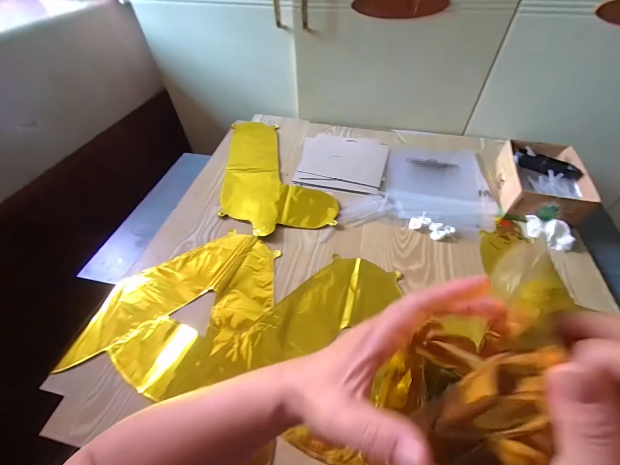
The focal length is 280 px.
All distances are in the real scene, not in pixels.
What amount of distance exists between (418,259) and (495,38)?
0.530 metres

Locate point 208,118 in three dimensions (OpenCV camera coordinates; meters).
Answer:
(-0.423, -0.474, 1.144)

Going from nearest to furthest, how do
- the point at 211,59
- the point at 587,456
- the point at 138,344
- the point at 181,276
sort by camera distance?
the point at 587,456 < the point at 138,344 < the point at 181,276 < the point at 211,59

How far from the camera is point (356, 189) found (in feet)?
2.029

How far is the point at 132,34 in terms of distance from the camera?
1088 millimetres

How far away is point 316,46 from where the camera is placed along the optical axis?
688 mm

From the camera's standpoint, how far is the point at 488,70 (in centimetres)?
65.2

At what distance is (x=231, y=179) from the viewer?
642mm

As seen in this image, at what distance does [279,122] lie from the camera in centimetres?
82.2

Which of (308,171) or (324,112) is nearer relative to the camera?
(308,171)

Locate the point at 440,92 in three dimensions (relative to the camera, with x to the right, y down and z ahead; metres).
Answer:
(0.339, -0.363, 0.716)

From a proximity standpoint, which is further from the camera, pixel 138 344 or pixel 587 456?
pixel 138 344

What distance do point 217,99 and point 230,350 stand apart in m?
1.062

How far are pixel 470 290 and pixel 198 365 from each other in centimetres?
36.5

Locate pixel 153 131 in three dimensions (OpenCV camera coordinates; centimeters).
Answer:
(-55.2, -35.7, 97.5)

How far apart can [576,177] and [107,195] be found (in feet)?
3.887

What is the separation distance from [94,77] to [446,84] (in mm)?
1248

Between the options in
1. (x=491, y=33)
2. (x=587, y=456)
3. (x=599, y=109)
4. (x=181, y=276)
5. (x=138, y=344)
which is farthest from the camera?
(x=599, y=109)

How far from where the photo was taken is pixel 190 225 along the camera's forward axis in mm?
560

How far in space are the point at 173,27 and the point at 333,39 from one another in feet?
1.904

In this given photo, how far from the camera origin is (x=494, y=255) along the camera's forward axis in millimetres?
490

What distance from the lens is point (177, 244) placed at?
53.4 cm
